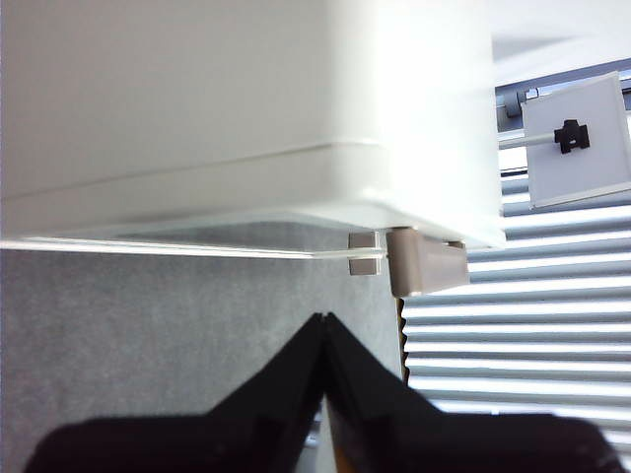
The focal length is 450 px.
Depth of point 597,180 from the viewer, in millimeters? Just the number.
990

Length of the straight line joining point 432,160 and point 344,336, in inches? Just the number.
2.8

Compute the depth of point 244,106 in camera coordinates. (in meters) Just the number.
0.099

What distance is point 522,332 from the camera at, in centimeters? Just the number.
269.3

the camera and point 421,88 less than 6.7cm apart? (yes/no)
No

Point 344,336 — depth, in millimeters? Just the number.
113

